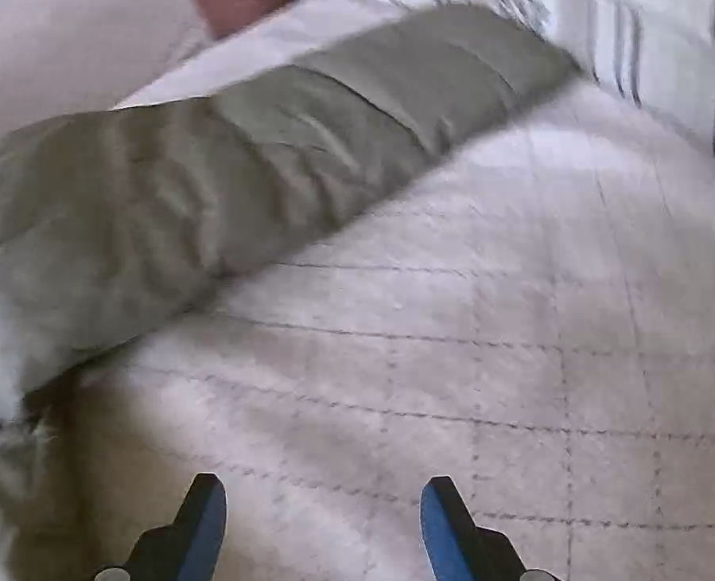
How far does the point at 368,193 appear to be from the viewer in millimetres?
250

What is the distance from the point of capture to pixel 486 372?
0.191 metres

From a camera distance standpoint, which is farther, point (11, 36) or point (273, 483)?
point (11, 36)

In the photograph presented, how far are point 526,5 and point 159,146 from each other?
0.269 m

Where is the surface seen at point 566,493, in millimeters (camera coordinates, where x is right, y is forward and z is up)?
(79, 159, -72)

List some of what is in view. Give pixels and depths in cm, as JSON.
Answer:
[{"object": "bare cover", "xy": [569, 407], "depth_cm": 17.8}]

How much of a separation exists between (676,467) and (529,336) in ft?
0.276

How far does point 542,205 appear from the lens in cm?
23.5

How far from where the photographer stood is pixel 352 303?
219mm

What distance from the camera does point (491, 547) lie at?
8.2cm

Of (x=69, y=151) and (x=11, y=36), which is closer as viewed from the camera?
(x=69, y=151)

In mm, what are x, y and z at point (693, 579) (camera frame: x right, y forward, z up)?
(132, 130, -102)

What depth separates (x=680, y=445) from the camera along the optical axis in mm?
160

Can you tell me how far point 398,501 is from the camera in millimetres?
168

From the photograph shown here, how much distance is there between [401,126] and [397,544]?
0.688 feet

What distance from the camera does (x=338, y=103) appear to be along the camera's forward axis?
10.86 inches

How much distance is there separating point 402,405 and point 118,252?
14.5 centimetres
